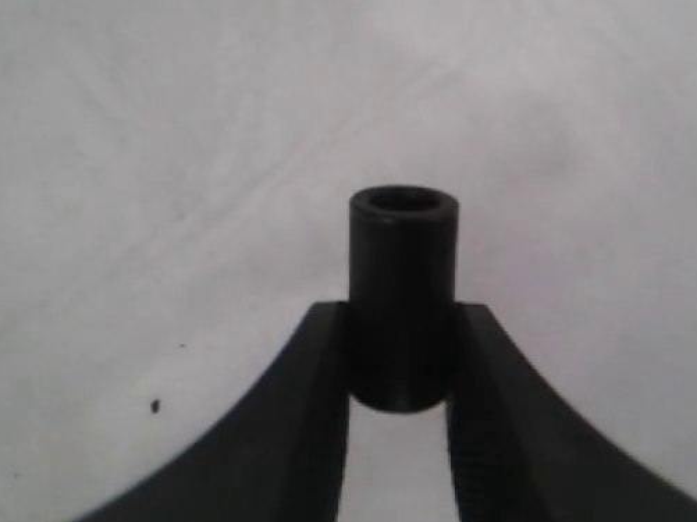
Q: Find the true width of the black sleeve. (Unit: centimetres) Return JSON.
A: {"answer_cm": 1.7}
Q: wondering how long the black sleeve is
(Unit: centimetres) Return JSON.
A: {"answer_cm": 3.9}
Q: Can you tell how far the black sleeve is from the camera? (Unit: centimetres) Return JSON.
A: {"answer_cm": 10.8}
